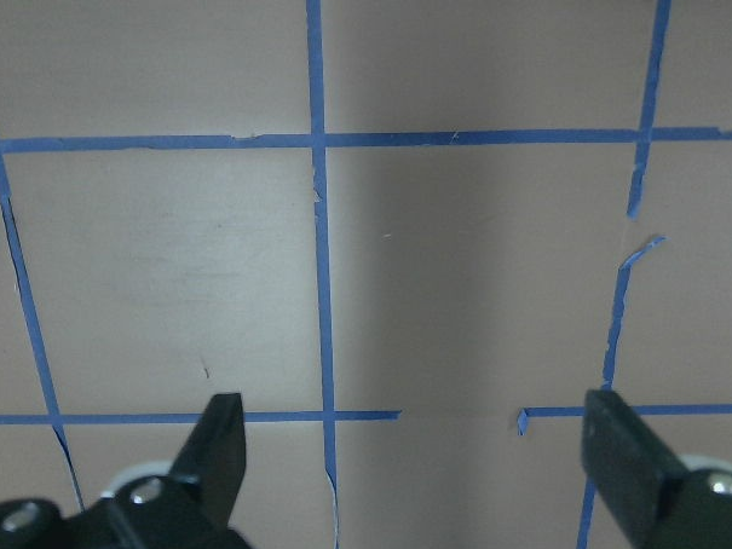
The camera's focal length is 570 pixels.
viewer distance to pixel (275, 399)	48 cm
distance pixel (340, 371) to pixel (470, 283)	13 cm
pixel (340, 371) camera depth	47 cm
